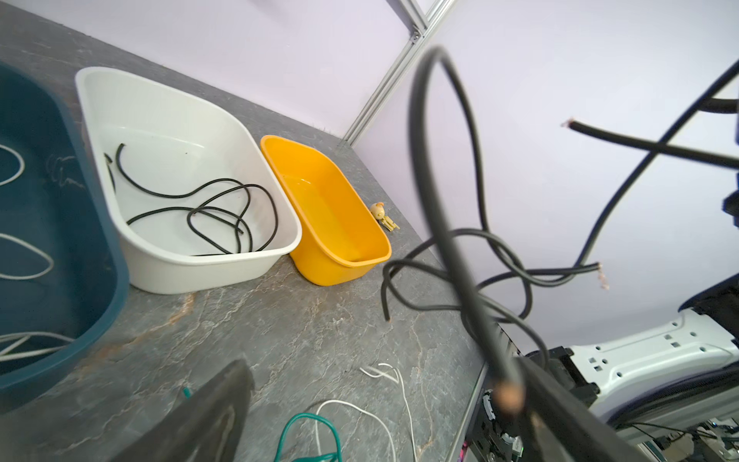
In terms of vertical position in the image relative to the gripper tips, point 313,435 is further down.
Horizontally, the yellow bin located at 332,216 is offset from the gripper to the left.
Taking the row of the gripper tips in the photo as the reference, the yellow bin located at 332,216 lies above it.
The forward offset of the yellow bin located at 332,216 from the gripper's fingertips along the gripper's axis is 39.0 centimeters.
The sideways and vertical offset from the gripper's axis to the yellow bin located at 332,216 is 7.4 centimeters to the left and 11.5 centimeters down.
